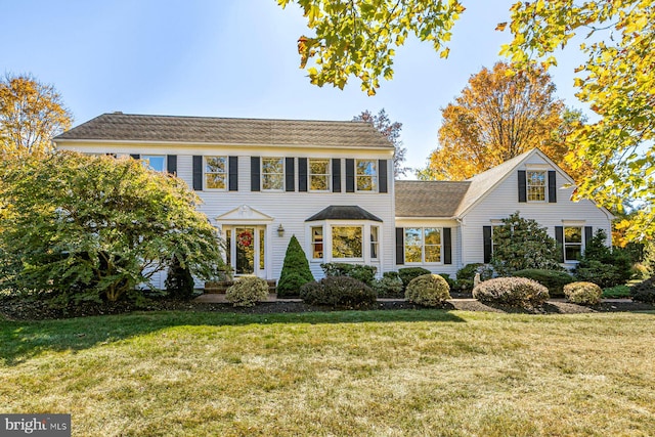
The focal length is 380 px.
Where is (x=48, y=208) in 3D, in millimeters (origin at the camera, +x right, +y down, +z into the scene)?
(-6238, -229, 8492)

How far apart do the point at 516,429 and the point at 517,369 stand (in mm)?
1893

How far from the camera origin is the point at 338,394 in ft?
14.0

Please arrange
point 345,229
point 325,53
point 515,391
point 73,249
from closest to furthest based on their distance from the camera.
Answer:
point 325,53 → point 515,391 → point 73,249 → point 345,229

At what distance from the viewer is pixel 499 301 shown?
10.4 meters

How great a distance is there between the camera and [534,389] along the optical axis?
4.50 metres

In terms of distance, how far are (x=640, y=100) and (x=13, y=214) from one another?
1147 cm

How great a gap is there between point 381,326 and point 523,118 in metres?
22.2

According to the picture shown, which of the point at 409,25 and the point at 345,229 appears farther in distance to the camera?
the point at 345,229

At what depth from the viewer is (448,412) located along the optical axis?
382cm

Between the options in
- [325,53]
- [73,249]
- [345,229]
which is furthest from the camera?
[345,229]

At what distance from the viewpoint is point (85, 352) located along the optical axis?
18.4ft

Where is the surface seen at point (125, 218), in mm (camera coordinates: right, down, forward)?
(-4550, 0, 8547)

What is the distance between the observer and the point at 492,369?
204 inches

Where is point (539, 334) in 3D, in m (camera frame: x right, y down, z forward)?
(4.07, 2.22, 7.28)

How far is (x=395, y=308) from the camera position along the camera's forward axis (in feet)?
32.7

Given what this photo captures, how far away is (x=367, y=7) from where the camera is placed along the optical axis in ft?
11.0

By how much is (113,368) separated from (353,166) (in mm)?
12192

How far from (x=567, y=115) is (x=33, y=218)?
2806 cm

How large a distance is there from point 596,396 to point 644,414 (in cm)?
48

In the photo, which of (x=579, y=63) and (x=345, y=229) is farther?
(x=345, y=229)

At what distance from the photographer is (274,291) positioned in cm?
1380

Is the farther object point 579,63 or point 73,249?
point 73,249
